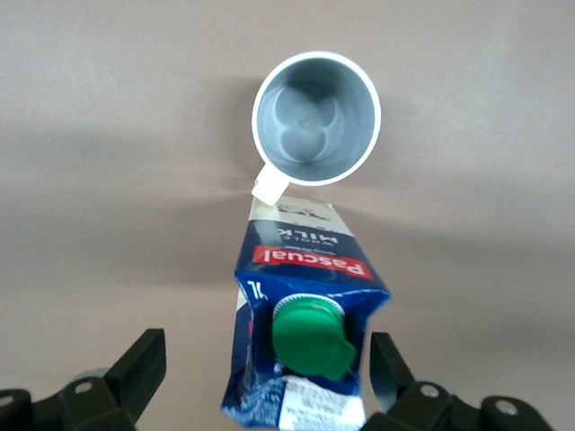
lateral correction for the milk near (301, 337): Right.
